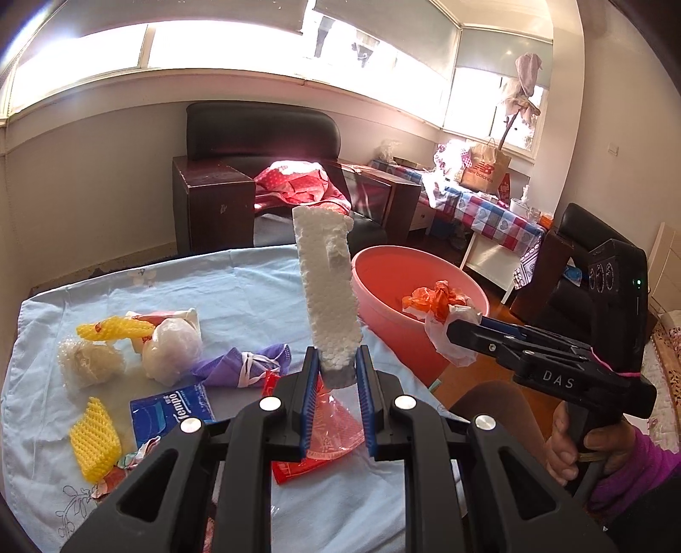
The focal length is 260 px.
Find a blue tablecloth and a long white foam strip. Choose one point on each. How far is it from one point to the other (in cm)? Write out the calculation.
Blue tablecloth: at (238, 289), depth: about 35.1 cm
Long white foam strip: at (328, 289), depth: about 13.0 cm
Difference in the image plane: about 13.5 cm
Depth difference = 35.1 - 13.0 = 22.1 cm
Straight-line distance = sqrt(difference in the image plane^2 + depth difference^2) = sqrt(13.5^2 + 22.1^2) = 25.9 cm
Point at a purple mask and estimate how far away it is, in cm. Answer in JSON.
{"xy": [247, 362], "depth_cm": 23.1}
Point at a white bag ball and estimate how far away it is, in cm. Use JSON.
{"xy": [170, 349], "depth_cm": 19.0}
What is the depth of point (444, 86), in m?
1.777
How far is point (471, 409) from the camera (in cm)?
30.5
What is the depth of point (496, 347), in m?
0.152
